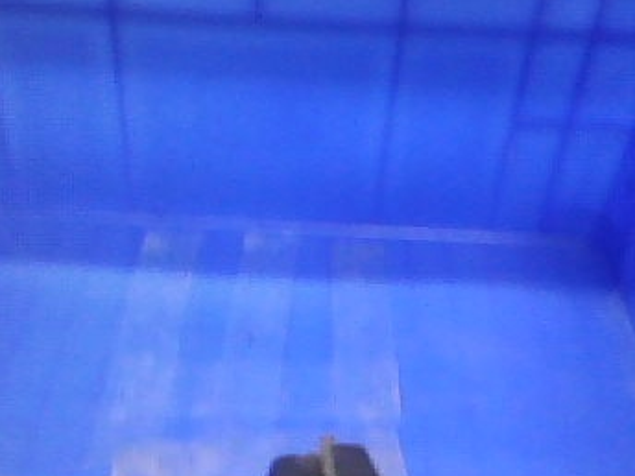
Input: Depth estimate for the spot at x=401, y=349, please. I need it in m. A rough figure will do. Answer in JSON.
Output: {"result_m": 0.42}
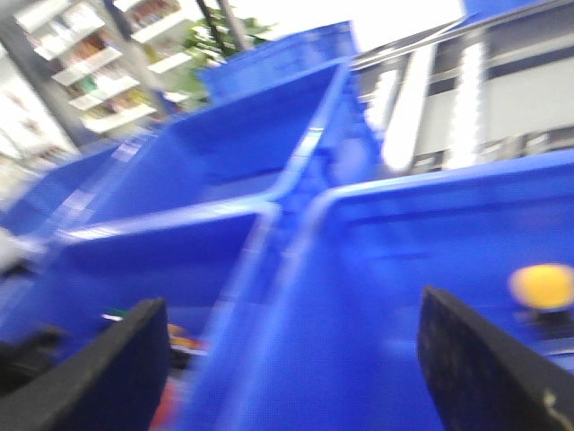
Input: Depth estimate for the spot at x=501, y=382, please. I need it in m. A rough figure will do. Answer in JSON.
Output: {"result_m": 0.08}
